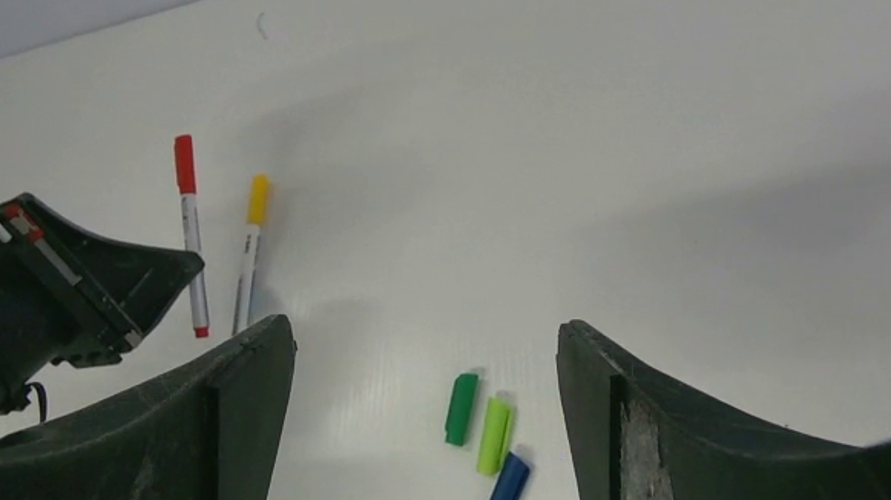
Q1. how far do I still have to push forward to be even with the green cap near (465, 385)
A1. 8.4 cm.

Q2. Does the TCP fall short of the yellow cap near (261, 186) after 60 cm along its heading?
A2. No.

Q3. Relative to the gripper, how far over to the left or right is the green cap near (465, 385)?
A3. 1.3 cm to the right.

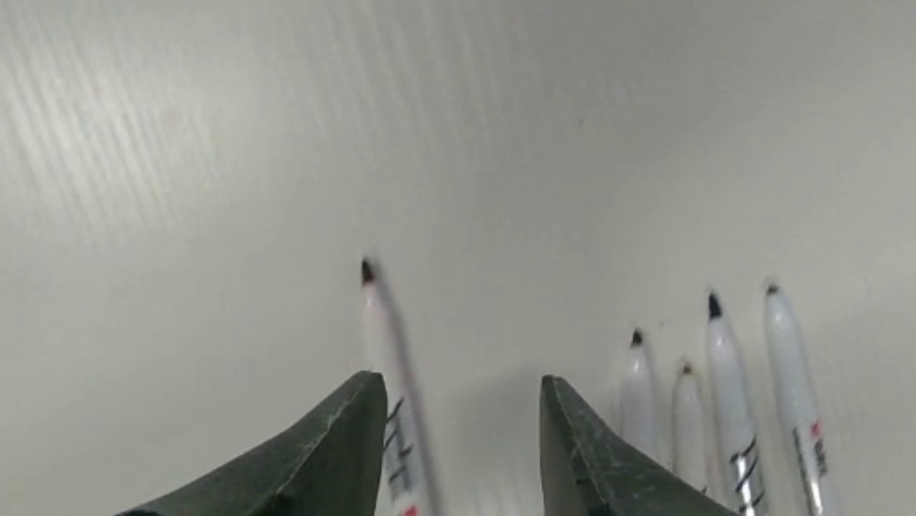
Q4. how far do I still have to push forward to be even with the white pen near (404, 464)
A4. 1.2 cm.

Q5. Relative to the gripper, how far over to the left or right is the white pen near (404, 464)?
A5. 2.5 cm to the left.

